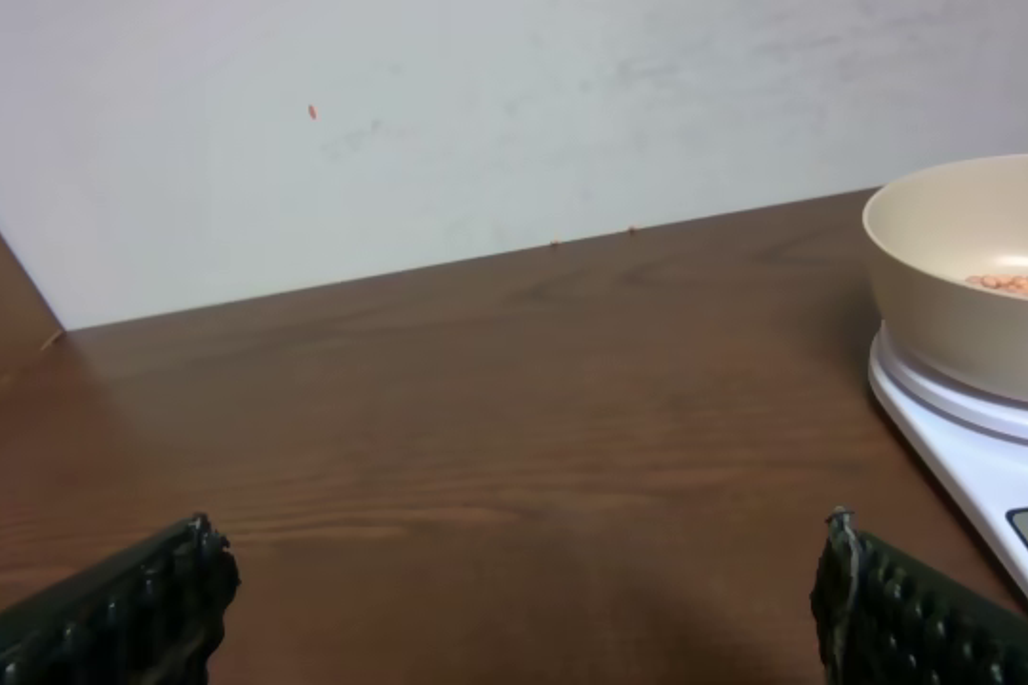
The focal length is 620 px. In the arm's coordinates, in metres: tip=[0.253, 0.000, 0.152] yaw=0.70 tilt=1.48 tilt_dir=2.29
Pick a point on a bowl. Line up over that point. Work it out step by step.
Bowl: pixel (1025, 215)
Where the gripper would land: below the picture
Offset right in the picture ≈ 0.261 m
Offset up in the picture ≈ 0.262 m
Picture right, in the arm's axes = (cos(yaw), sin(yaw)) = (cos(0.70), sin(0.70)) = (0.765, 0.644)
Picture up, in the arm's axes = (-sin(yaw), cos(yaw)) = (-0.644, 0.765)
Move = offset right * picture right + offset up * picture up = 0.261 * (0.765, 0.644) + 0.262 * (-0.644, 0.765) = (0.031, 0.369) m
Target = tip + move = (0.253, 0.000) + (0.031, 0.369) = (0.284, 0.369) m
Length of the move = sqrt(0.031^2 + 0.369^2) = 0.370 m
Lined up before the move (within 0.02 m)? 0.370 >= 0.02, so no
